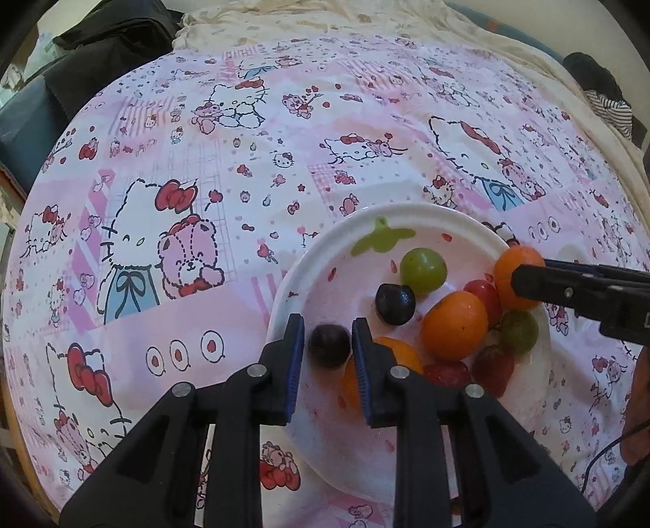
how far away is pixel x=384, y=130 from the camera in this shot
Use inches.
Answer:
8.8
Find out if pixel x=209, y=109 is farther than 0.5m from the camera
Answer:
no
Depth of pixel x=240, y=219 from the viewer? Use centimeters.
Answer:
16.3
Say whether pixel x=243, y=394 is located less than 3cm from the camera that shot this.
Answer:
no
